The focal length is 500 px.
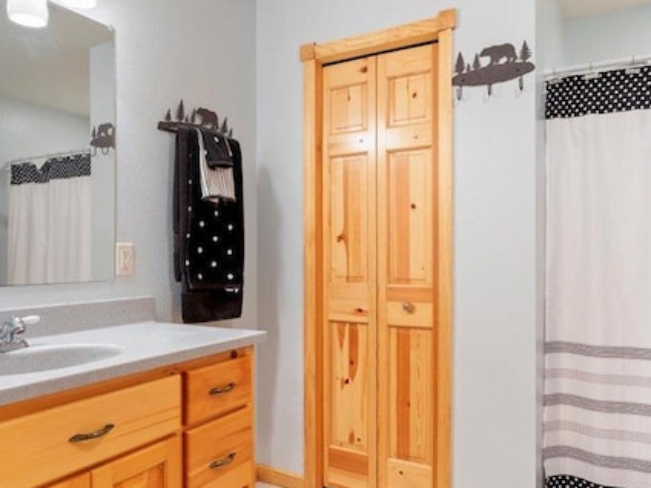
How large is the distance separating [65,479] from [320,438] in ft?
4.70

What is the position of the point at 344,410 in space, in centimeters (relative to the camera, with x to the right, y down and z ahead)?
(9, 79, 234)

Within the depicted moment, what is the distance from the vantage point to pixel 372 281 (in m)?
2.25

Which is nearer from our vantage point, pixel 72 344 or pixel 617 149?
pixel 72 344

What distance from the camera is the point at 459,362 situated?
200 cm

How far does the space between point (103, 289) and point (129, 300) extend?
0.33 ft

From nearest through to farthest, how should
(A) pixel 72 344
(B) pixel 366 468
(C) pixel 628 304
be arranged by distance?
1. (A) pixel 72 344
2. (C) pixel 628 304
3. (B) pixel 366 468

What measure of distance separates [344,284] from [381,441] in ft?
2.37

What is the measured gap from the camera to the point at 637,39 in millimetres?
2659

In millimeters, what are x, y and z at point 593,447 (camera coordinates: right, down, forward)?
(1054, 799, 1912)

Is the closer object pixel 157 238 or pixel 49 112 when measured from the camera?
pixel 49 112

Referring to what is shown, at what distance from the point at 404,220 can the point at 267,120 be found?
87 cm

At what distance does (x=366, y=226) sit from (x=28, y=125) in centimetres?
134

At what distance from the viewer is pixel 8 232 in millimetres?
1532

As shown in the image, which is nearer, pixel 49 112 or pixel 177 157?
pixel 49 112

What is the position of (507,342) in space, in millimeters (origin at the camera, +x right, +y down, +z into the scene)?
(707, 385, 1902)

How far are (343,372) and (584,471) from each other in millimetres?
1069

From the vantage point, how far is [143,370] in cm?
127

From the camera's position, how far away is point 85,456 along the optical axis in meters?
1.15

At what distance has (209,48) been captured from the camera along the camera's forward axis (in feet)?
7.39

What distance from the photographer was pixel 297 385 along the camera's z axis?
7.96ft

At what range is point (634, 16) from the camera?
266 centimetres

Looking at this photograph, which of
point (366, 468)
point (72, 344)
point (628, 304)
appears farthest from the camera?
point (366, 468)
